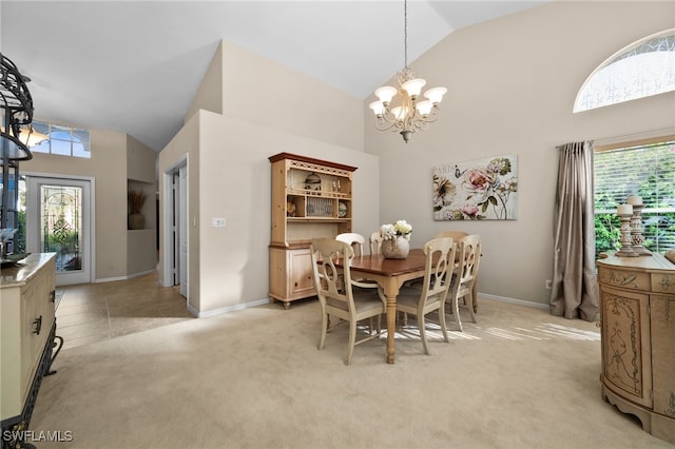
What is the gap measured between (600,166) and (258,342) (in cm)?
436

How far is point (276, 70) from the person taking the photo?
14.5ft

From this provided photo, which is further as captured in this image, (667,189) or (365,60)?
(365,60)

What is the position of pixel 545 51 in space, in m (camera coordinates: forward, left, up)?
(3.65, -2.71, 2.25)

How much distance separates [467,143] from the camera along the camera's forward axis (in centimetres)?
433

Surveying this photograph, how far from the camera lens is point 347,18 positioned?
156 inches

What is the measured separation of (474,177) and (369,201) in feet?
6.14

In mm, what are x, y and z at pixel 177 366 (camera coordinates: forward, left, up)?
(2223, 1266, -1124)

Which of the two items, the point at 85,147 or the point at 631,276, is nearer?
the point at 631,276

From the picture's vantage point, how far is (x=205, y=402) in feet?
5.81

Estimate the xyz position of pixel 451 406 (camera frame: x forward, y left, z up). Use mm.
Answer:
(1723, -703, -1117)

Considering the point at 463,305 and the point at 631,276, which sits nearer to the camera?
the point at 631,276

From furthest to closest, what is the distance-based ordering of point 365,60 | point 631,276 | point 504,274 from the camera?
point 365,60
point 504,274
point 631,276

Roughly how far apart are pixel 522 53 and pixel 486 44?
22.0 inches

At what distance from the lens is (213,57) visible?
4094 millimetres

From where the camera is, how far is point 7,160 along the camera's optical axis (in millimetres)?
1849

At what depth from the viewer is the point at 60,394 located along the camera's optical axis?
186 cm

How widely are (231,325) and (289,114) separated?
331 cm

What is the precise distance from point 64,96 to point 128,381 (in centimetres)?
487

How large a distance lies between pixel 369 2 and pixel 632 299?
14.0ft

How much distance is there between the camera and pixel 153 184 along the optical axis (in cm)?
682

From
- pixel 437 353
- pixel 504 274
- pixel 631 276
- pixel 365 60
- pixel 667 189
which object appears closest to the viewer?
pixel 631 276

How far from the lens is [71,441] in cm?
146
